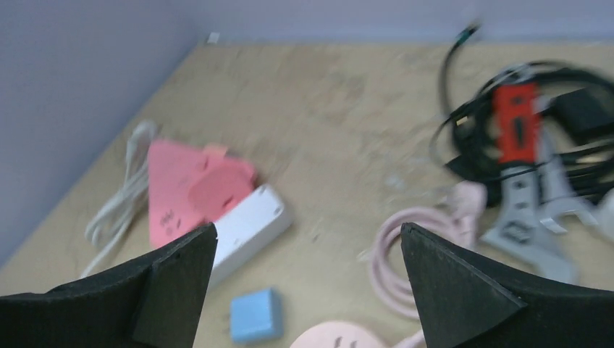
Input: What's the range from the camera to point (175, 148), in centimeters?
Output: Roughly 39.0 centimeters.
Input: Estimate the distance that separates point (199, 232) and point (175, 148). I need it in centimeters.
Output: Around 29.4 centimeters, point to point.
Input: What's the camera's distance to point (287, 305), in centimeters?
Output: Roughly 31.1 centimeters from the viewpoint.
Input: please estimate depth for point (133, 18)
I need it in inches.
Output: 23.8 inches or so.
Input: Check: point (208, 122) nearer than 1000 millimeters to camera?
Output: Yes
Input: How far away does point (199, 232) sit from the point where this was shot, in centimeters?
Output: Roughly 13.0 centimeters from the viewpoint.
